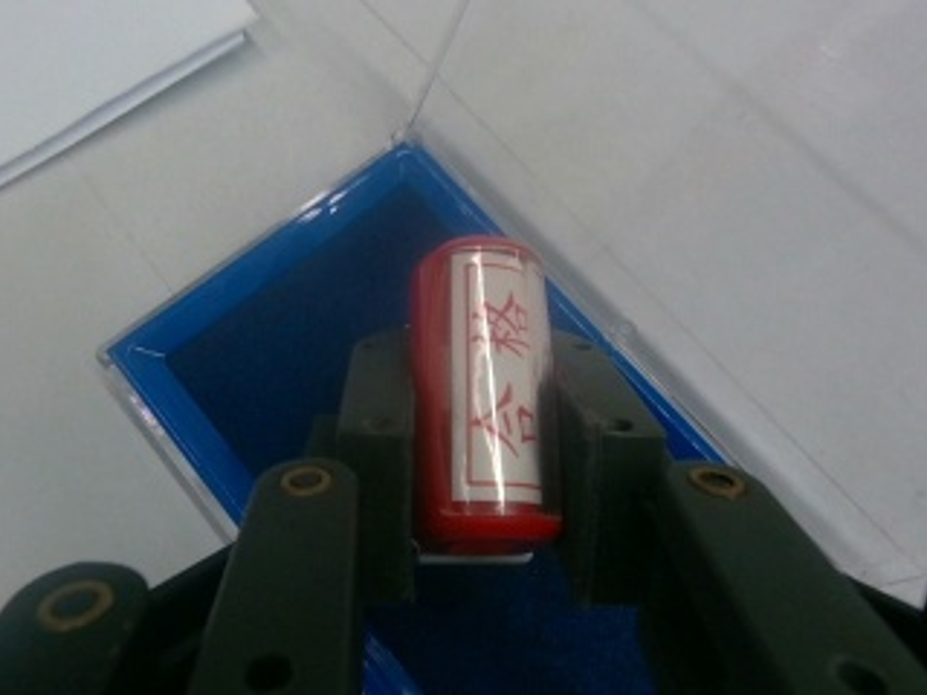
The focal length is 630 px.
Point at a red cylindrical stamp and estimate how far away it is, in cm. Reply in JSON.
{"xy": [482, 357], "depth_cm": 9.0}
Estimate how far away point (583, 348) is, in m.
0.098
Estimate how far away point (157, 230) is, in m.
0.153
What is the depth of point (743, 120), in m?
0.174
